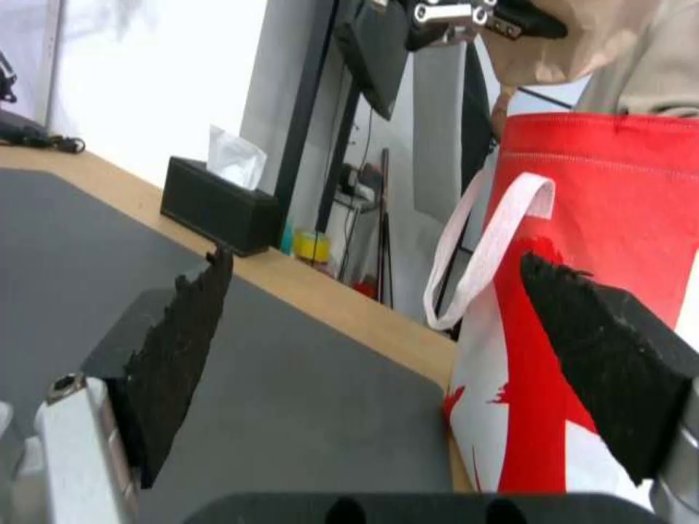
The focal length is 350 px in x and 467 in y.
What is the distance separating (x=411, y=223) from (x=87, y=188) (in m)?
2.465

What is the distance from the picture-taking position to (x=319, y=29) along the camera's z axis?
93.3 cm

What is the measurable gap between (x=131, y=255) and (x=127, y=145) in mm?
514

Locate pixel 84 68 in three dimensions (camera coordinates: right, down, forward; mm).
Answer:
(-698, -381, 927)

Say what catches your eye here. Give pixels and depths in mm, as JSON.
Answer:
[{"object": "bag", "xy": [604, 190], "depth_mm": 229}]

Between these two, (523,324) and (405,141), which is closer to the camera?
(523,324)

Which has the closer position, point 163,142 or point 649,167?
point 649,167

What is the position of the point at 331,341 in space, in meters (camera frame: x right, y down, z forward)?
(-0.028, 0.093, 0.549)

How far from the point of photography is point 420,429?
1.475 feet

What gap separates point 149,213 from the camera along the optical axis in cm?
72.0

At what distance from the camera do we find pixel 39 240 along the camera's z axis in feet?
1.547

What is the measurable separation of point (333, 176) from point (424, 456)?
3.889ft

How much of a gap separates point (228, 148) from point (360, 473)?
58.6cm

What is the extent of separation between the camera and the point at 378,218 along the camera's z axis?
2725 millimetres

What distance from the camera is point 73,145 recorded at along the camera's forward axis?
842 mm

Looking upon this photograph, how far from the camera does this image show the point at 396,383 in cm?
51.9

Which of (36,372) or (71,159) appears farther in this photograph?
(71,159)

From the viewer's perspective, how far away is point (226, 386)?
37.8 cm
